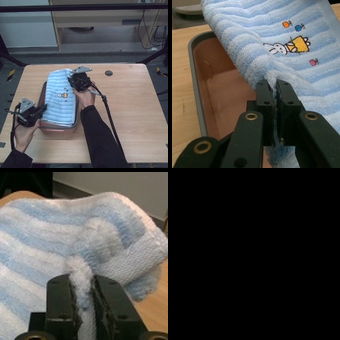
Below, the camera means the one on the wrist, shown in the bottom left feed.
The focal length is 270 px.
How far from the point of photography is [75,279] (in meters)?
0.115

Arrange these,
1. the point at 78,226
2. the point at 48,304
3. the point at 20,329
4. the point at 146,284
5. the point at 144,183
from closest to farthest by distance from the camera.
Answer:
the point at 48,304 → the point at 20,329 → the point at 146,284 → the point at 78,226 → the point at 144,183

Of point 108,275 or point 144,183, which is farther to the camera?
point 144,183

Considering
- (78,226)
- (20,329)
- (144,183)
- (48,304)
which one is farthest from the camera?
(144,183)

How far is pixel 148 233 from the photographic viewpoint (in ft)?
0.443

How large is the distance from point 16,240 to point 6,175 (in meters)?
1.276

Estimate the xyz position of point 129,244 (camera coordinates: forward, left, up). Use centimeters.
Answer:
(13.3, -2.1, 0.5)

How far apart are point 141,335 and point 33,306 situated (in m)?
0.069

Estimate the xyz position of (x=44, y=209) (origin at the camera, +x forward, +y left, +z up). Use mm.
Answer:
(186, 27, 32)

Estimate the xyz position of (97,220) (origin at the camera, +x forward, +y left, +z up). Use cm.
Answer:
(14.1, -0.6, 1.8)

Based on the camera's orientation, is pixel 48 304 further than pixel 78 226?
No

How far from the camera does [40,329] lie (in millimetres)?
82

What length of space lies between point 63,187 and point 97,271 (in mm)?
1559

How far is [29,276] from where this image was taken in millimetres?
147

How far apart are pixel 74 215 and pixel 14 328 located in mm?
81

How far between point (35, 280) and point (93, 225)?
0.136 ft

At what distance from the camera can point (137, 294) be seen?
14.0 cm

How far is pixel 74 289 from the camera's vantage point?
0.357 feet

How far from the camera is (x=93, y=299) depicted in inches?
4.12

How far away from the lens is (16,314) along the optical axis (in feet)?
0.417

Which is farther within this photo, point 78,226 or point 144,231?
point 78,226

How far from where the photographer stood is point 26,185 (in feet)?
4.641

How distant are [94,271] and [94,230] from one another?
0.020m
